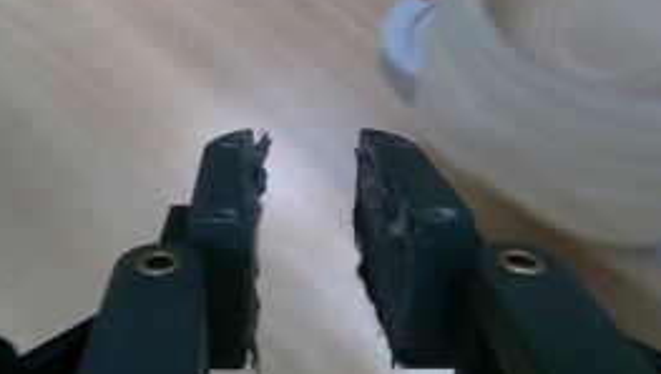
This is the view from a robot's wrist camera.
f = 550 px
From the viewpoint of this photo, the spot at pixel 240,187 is 3.3 inches away.
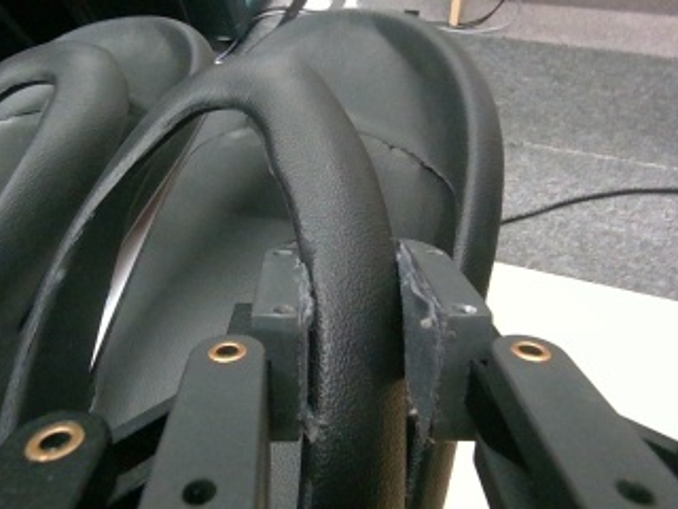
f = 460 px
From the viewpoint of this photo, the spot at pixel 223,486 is 1.9 inches away.
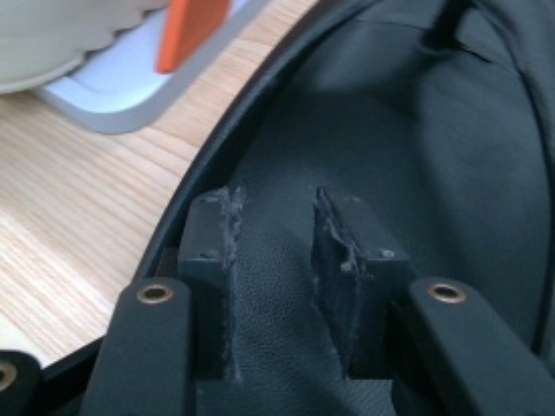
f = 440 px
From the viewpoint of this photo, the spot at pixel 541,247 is 5.2 inches away.
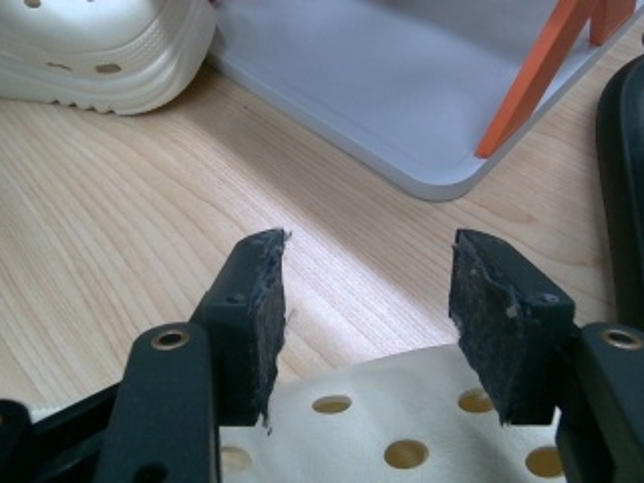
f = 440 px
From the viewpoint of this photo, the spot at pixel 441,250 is 7.9 inches away.
